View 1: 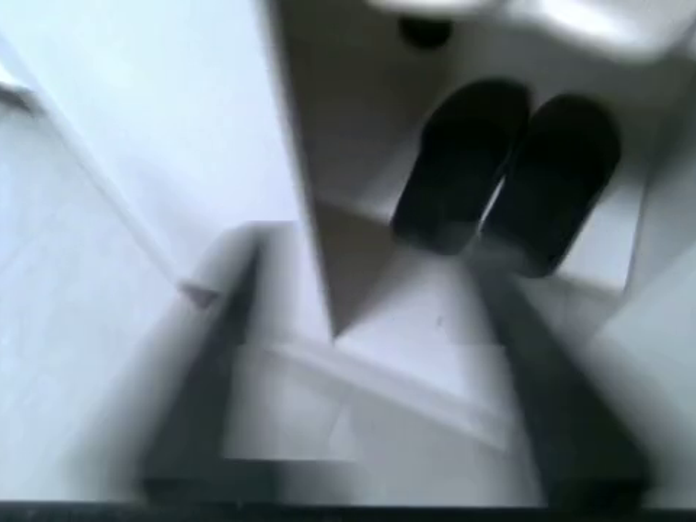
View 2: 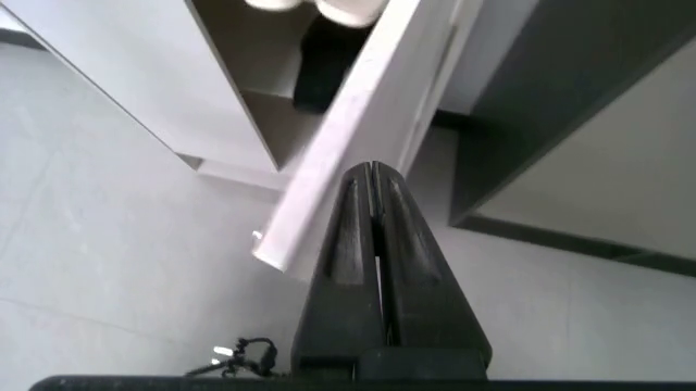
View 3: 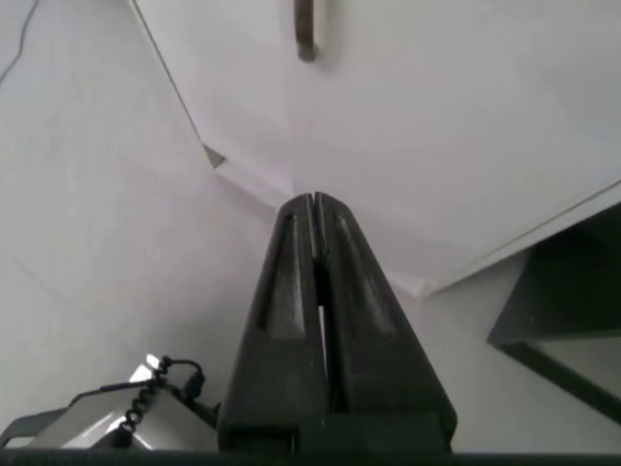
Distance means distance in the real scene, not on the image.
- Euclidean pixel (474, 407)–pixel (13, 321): 95.9 centimetres.
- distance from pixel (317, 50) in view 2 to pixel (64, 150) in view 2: 83.4 centimetres.
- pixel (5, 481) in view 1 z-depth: 73.5 centimetres.
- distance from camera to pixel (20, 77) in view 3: 102.2 centimetres.
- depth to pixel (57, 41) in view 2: 53.1 centimetres.
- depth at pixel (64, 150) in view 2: 99.3 centimetres.
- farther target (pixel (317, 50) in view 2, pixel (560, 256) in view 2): Pixel (560, 256) in view 2.
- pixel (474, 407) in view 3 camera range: 78.9 centimetres.
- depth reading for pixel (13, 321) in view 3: 88.3 centimetres.
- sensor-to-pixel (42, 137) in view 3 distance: 97.1 centimetres.
